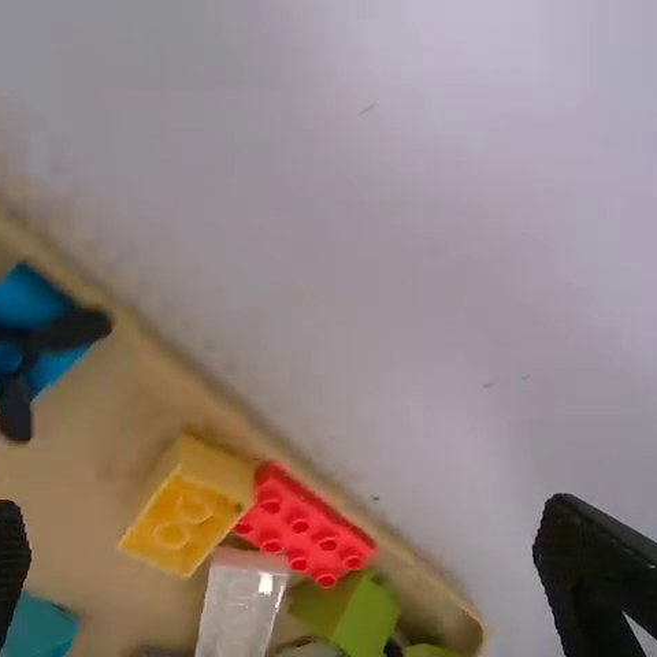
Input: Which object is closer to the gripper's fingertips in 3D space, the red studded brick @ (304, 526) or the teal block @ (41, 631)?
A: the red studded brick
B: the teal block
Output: A
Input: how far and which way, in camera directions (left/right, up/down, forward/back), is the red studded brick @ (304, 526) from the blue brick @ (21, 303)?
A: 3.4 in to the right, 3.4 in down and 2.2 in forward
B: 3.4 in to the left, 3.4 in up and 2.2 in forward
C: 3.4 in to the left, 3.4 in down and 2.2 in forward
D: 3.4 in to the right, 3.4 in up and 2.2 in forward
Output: A
